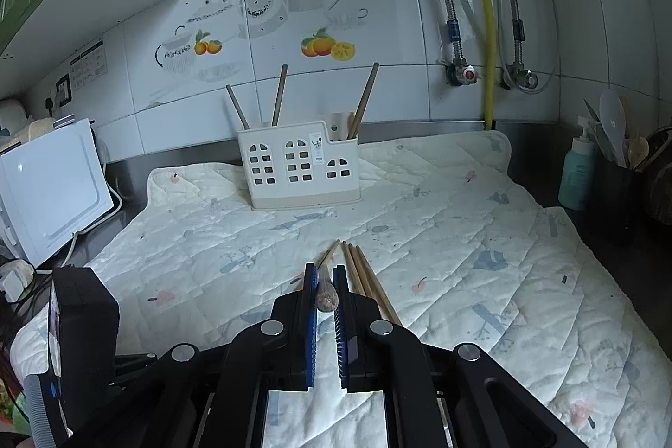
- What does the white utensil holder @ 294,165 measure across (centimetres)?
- about 18.9 cm
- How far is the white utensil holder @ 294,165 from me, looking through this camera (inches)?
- about 17.8 in
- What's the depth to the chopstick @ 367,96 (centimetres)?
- about 38.5 cm
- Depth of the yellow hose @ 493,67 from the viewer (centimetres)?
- about 42.5 cm
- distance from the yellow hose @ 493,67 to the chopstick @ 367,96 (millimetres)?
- about 283 mm
